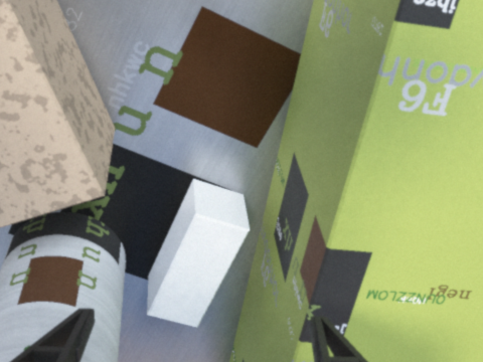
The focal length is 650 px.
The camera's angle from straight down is 33 degrees.
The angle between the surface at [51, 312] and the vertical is 0 degrees.
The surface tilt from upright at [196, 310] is 90 degrees.
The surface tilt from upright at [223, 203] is 0 degrees.
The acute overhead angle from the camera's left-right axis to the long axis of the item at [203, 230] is 66 degrees.
